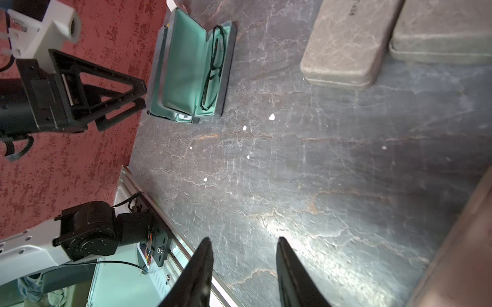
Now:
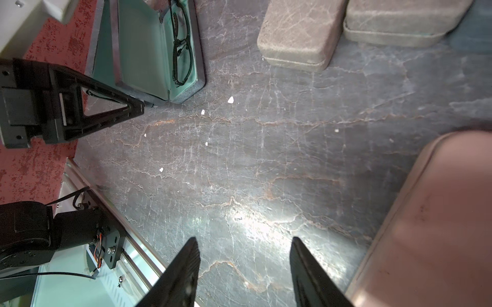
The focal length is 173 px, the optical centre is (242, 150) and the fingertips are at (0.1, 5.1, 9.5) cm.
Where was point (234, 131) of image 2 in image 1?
[275, 146]
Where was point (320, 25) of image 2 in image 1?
[365, 49]
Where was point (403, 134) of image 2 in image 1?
[463, 153]
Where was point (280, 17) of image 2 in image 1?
[324, 43]
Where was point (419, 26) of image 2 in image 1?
[476, 46]
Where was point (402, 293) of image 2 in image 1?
out of view
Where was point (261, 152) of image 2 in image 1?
[303, 166]
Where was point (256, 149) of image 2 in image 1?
[298, 163]
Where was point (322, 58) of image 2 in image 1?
[368, 79]
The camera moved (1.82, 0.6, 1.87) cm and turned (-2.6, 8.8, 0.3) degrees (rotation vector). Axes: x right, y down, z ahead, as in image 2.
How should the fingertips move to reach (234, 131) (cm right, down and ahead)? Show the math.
Match in image 1: (275, 146)
Lens distortion: small
With the camera's turn undone = (275, 146) rotated by (2.6, -8.8, -0.3) degrees = (248, 138)
Parallax in x = 248 - 234 = 14 px
Pixels from centre = 248 - 242 = 6 px
Depth = (focal length × move right - pixels from centre × move ahead) / parallax = (173 × 1.82 - 6 × 1.87) / 14 = (314.86 - 11.22) / 14 = 303.64 / 14 = 21.7 cm
Right of the camera = (x - centre x) × depth / focal length = (234 - 242) × 21.7 / 173 = -1.0 cm
Down from the camera = (y - centre y) × depth / focal length = (131 - 150) × 21.7 / 173 = -2.4 cm
From the fingertips = (right, down, depth) - fingertips = (-1.0, -2.4, 21.7) - (0.1, 5.1, 9.5) = (-1.1, -7.5, 12.2) cm
If I closed now, would that point be between the fingertips? no
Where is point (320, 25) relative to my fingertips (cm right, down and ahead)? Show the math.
Match in image 1: (365, 49)
Lens distortion: small
With the camera's turn undone = (365, 49) rotated by (2.6, -8.8, -0.3) degrees = (331, 47)
Parallax in y = 47 - 25 = 22 px
Pixels from centre = 47 - 150 = -103 px
Depth = (focal length × move down - pixels from centre × move ahead) / parallax = (173 × 0.6 - (-103) × 1.87) / 22 = (103.8 - (-192.61)) / 22 = 296.41 / 22 = 13.5 cm
Right of the camera ≈ 6.1 cm
Down from the camera ≈ -9.2 cm
From the fingertips = (right, down, depth) - fingertips = (6.1, -9.2, 13.5) - (0.1, 5.1, 9.5) = (6.0, -14.3, 4.0) cm
If I closed now, would that point be between the fingertips? no
